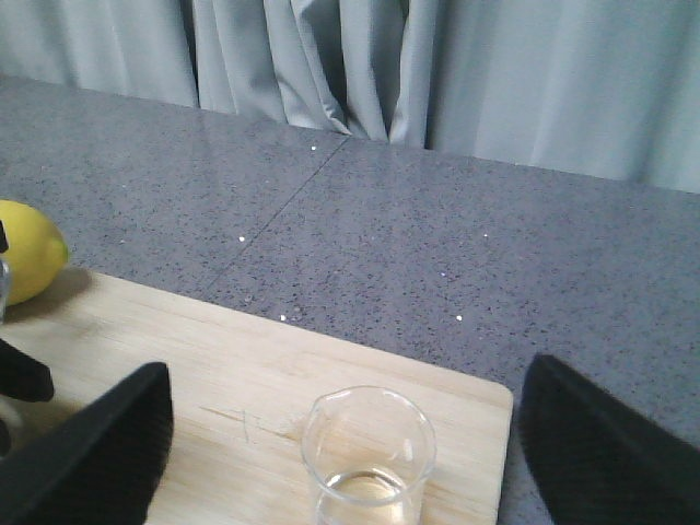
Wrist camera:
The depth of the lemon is 31.4 cm.
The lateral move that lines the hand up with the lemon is 18.3 cm to the left.
